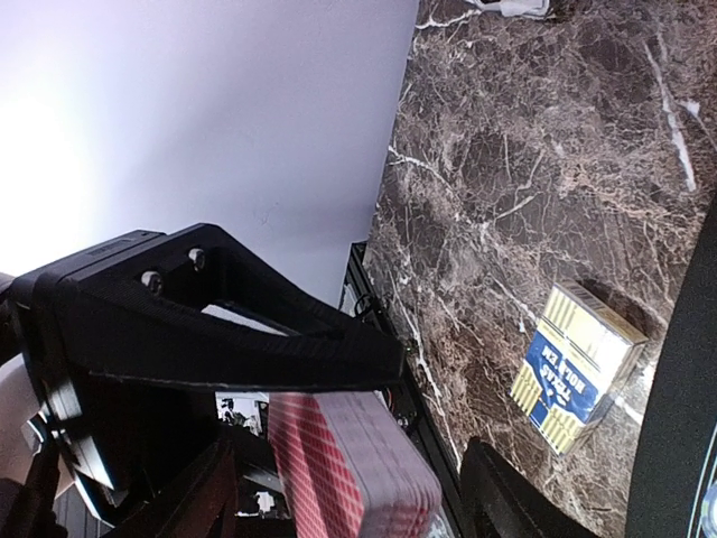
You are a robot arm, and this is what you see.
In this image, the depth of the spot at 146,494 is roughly 113 mm.
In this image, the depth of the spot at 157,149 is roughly 457 mm.
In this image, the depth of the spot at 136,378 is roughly 74 mm.
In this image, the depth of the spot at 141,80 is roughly 393 mm.
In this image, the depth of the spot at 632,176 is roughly 167 mm.
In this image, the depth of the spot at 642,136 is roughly 156 mm.
